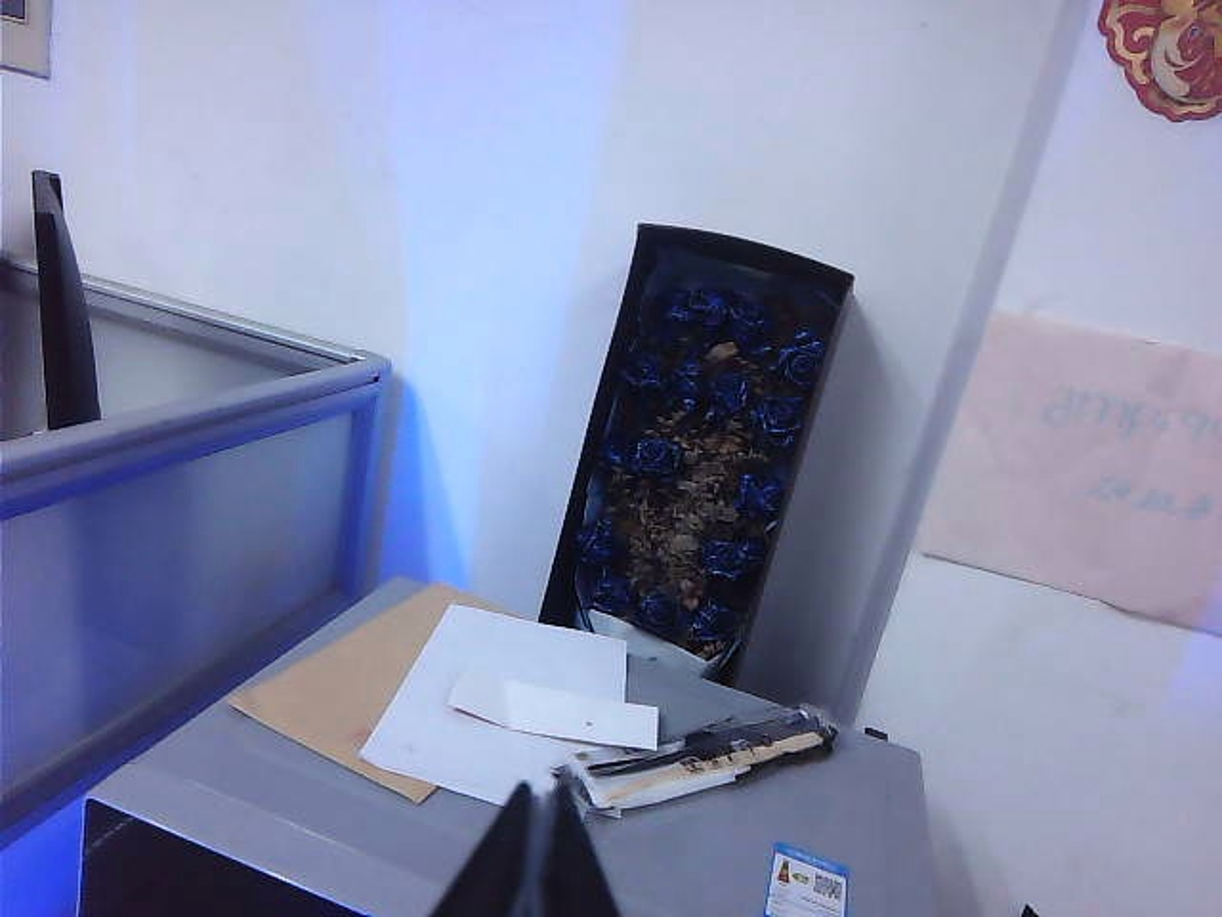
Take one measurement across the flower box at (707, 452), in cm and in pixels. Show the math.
True size ~ 20.6 cm
Endpoints: (590, 419), (792, 477)
Size in pixels = sqrt((792 - 590)**2 + (477 - 419)**2) = 210 px
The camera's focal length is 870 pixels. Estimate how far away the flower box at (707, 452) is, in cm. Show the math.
Distance = focal length * true size / size in pixels = 870 * 20.6 / 210 = 85.3 cm
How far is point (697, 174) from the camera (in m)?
0.898
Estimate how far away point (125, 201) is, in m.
1.094
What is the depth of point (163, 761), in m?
0.479
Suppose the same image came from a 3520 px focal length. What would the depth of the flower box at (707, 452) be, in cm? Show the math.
Distance = focal length * true size / size in pixels = 3520 * 20.6 / 210 = 345.3 cm
